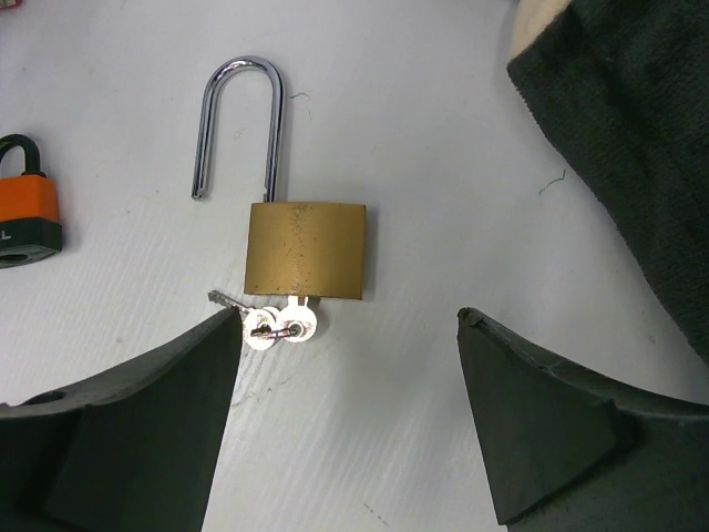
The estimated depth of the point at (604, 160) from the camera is 16.2 centimeters.
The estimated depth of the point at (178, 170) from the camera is 23.1 centimeters.
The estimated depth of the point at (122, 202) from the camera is 23.3 centimeters.
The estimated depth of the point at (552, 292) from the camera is 20.2 centimeters.
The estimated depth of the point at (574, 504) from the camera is 7.5 centimeters.
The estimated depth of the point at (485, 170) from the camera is 21.2 centimeters.
